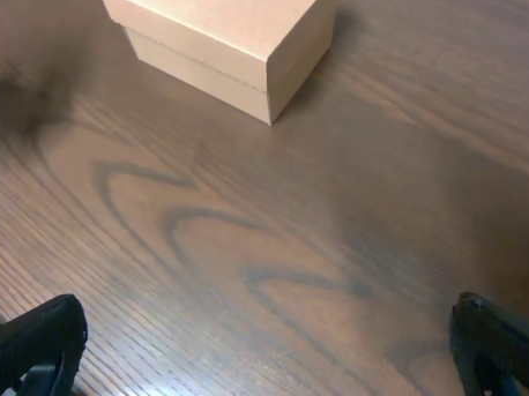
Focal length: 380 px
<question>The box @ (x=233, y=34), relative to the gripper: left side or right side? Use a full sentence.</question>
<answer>To bring the tool in line with the box @ (x=233, y=34), nudge it left.</answer>
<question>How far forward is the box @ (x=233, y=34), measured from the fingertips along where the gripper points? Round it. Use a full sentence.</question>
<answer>For the fingertips to be even with the box @ (x=233, y=34), the arm must advance 28 cm.</answer>
